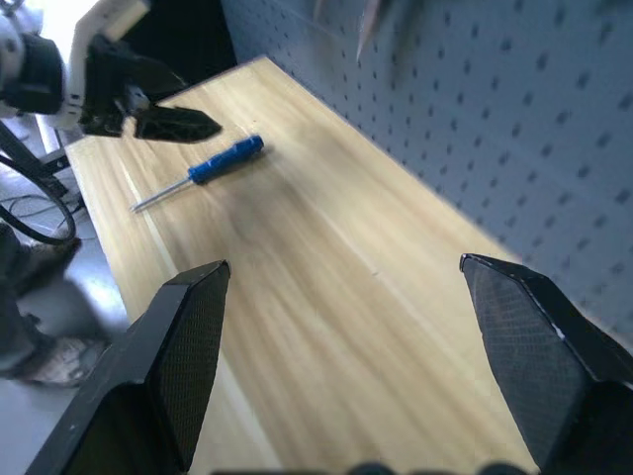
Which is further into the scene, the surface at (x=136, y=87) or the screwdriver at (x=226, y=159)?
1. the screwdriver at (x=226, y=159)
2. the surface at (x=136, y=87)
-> 1. the screwdriver at (x=226, y=159)
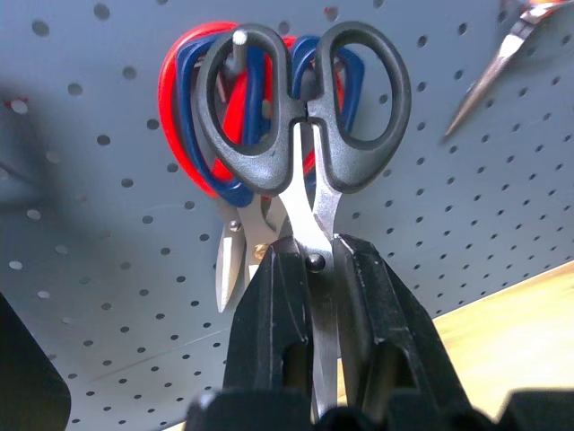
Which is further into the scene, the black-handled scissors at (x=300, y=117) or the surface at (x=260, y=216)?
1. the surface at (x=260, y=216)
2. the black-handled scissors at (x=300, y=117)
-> 1. the surface at (x=260, y=216)
